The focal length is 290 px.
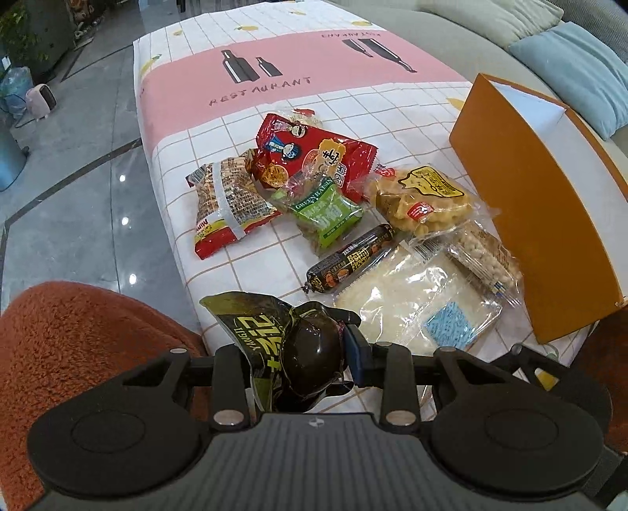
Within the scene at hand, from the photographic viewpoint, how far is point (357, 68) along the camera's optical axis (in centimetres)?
43.8

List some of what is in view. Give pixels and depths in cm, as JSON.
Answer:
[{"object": "green raisin packet", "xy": [327, 214], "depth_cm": 24.4}, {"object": "worktop", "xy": [243, 130], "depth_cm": 33.7}, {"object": "orange box", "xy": [537, 204], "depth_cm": 22.0}, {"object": "dark sausage stick", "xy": [349, 261], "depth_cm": 23.6}, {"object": "red-and-white wrapped bag", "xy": [226, 204], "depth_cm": 23.7}, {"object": "red cracker bag", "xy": [317, 153], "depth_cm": 27.6}]

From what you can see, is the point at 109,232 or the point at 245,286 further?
the point at 109,232

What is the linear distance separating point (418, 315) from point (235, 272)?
0.16 m

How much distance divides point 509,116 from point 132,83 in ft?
5.67

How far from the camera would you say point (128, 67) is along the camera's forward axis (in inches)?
50.07

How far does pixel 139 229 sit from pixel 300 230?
2.246ft

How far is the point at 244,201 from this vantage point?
23.8 centimetres

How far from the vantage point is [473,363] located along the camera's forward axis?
0.08 meters

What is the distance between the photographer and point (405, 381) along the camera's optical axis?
0.07m

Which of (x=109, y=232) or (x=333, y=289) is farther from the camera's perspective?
(x=109, y=232)

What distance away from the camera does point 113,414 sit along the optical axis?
5.2 cm

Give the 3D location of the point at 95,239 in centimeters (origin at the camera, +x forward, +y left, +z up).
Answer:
(71.3, 67.3, 7.3)

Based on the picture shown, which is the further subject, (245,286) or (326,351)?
(245,286)

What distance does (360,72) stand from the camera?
0.43 meters

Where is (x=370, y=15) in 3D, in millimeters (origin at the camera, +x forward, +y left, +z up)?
(658, -170, 769)

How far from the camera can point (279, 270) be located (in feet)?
0.84

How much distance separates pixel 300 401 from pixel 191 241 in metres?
0.20
